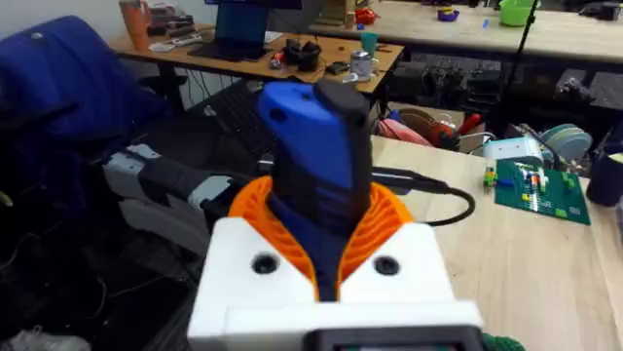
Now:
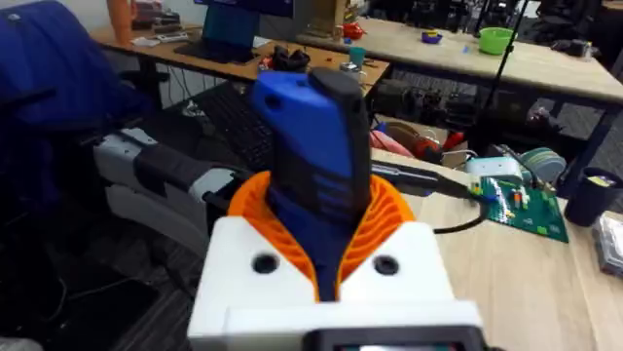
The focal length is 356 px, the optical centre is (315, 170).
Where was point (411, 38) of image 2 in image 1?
[426, 17]
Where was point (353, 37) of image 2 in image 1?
[366, 22]
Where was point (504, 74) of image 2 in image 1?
[527, 47]
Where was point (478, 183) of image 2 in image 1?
[493, 168]
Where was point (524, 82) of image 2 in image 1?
[548, 54]
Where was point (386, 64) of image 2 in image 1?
[400, 48]
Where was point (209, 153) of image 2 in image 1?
[231, 151]
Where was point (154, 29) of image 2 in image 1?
[169, 34]
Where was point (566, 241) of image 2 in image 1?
[587, 223]
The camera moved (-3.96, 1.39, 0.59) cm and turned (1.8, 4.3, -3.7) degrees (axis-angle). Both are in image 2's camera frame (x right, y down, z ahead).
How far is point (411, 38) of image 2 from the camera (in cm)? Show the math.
Same point in image 1: (426, 17)
Lens distortion: small
Without the rotation = (426, 17) rotated by (-1.8, -4.3, 3.7) degrees = (405, 39)
Disparity in x = 405 - 411 = -6 px, too small to triangulate
Depth by eye ~ 264.6 cm
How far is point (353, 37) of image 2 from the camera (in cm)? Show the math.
Same point in image 1: (366, 22)
Lens distortion: small
Without the rotation = (366, 22) rotated by (-1.8, -4.3, 3.7) degrees = (347, 39)
Disparity in x = 347 - 353 = -6 px, too small to triangulate
Depth by eye ~ 245.5 cm
